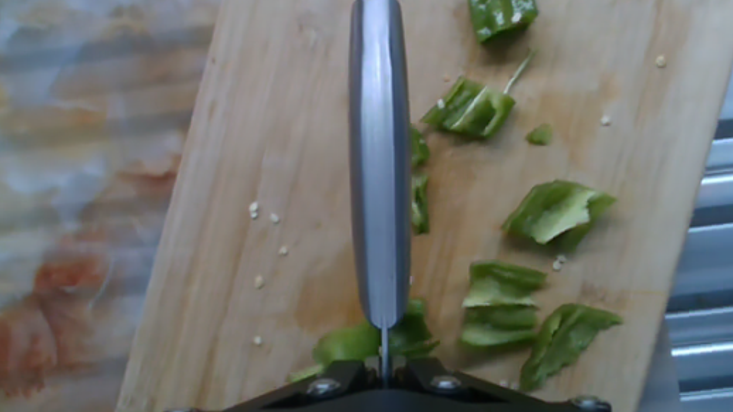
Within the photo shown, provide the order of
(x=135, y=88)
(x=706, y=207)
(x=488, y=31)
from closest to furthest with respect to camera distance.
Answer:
(x=488, y=31)
(x=706, y=207)
(x=135, y=88)

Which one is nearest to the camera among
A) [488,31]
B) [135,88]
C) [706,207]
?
[488,31]

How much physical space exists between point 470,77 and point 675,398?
18.2 cm

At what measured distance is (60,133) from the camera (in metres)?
0.34

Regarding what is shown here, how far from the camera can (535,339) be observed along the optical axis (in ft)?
0.95

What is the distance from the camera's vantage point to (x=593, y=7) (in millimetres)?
283

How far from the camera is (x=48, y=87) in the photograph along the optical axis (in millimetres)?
338

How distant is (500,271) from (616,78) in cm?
10.1

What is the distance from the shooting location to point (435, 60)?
0.963ft

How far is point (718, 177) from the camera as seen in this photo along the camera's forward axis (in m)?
0.30

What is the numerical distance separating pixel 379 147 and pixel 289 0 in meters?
0.18

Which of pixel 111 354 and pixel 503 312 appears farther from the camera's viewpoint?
pixel 111 354

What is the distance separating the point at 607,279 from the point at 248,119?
0.600 ft

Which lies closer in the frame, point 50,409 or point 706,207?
point 706,207

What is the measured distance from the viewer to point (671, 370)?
0.991ft

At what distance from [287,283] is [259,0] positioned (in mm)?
135

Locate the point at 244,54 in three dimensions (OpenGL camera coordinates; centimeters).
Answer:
(-5.8, 7.2, -30.6)

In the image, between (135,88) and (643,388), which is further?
(135,88)

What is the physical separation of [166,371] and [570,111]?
0.750 feet

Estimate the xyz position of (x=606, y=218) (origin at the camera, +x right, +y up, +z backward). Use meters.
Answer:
(0.109, -0.006, -0.286)

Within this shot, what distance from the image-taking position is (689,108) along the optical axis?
279 mm

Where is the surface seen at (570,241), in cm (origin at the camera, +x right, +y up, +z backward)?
(9.3, -1.6, -28.6)

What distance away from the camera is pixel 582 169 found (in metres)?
0.29
